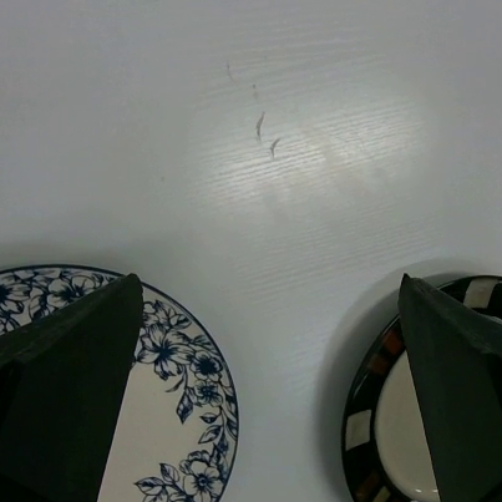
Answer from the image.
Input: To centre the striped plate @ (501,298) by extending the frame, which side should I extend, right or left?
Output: right
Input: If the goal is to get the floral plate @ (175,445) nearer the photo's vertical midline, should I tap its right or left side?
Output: left
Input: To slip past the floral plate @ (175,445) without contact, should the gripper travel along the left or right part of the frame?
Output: right
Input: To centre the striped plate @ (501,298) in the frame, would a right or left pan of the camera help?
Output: right
